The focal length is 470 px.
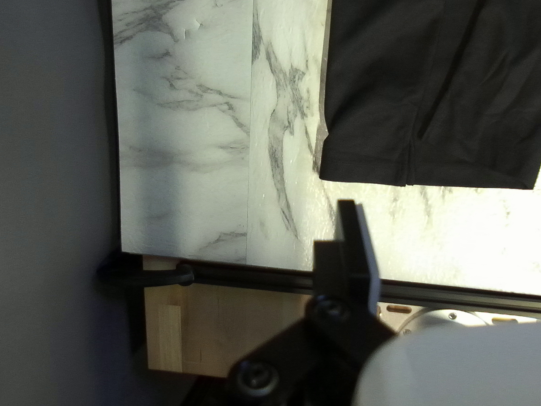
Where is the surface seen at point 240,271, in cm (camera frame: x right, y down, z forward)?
(-3.5, 8.3, 56.5)

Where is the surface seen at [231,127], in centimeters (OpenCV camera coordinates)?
(-4.3, -8.4, 53.3)

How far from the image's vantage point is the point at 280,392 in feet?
0.292

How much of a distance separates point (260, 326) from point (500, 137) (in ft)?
1.162

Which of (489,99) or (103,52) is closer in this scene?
(489,99)

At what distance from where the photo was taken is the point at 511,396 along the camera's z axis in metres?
0.063

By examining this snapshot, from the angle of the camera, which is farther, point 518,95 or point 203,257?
point 203,257

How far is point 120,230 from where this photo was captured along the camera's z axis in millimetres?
588

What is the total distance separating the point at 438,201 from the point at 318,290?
432 millimetres

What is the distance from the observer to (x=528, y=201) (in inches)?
19.20

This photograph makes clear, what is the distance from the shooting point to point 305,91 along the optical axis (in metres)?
0.508

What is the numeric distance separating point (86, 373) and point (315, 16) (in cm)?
47.5

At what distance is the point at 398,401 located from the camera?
6.4 centimetres

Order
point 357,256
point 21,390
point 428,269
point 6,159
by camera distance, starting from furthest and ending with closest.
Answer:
point 428,269 > point 21,390 > point 6,159 > point 357,256

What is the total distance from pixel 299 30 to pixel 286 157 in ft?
0.435

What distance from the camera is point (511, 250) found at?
0.502 meters

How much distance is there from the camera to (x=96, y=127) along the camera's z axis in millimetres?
543

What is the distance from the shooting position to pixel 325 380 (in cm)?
9.9

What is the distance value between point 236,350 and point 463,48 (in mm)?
442

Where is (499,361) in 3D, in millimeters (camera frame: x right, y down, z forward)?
(34, 24, 68)

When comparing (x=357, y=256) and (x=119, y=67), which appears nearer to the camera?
(x=357, y=256)

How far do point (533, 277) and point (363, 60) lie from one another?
11.86 inches

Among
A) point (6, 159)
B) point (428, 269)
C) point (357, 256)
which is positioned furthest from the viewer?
point (428, 269)
